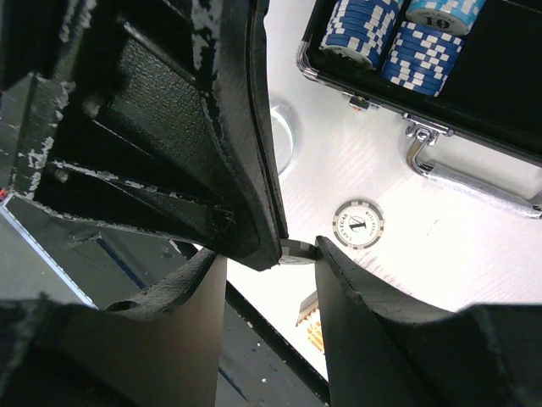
1. What's the minimum gripper opening that fits around the grey-and-white round poker chip at column 358, row 220? Tell me briefly.
About 1.5 in.
2. what is distance of the case handle to the camera
Tell me briefly.
Somewhere near 9.1 in.
